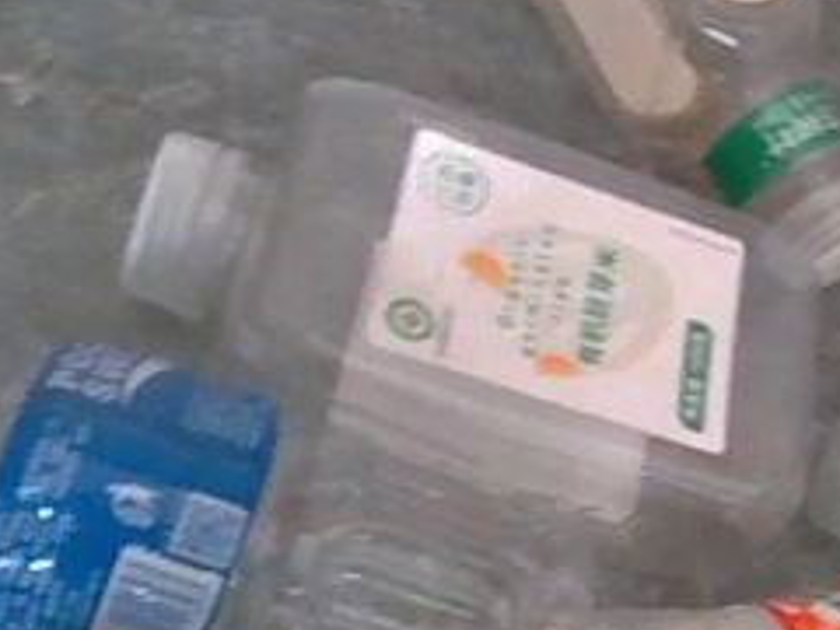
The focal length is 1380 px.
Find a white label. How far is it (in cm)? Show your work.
Position in the image: (540, 285)
Endpoints: (390, 235), (733, 347)
Apparent size = sqrt((733 - 390)^2 + (347 - 235)^2) = 361 px
Physical size ≈ 8.6 cm
Distance = focal length * physical size / apparent size = 1380 * 8.6 / 361 = 32.9 cm
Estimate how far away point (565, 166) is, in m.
0.337
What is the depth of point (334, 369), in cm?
29.3
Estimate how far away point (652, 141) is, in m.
0.401
